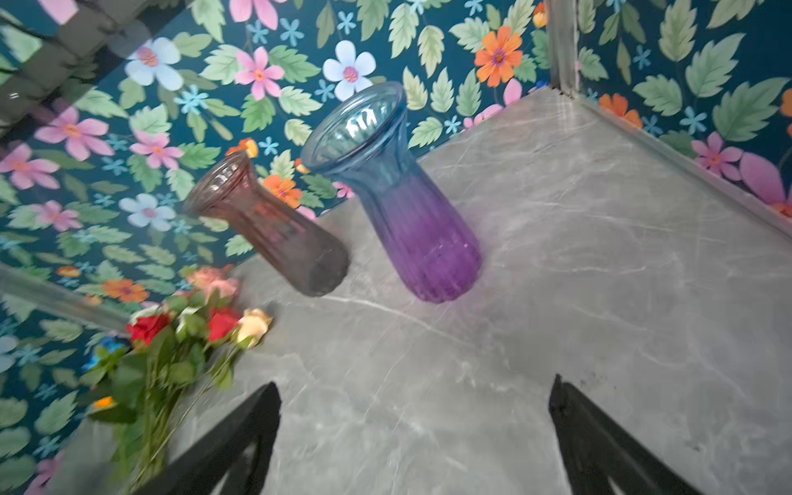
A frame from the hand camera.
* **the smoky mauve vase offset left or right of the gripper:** Left: 187mm
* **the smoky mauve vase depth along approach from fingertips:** 280mm
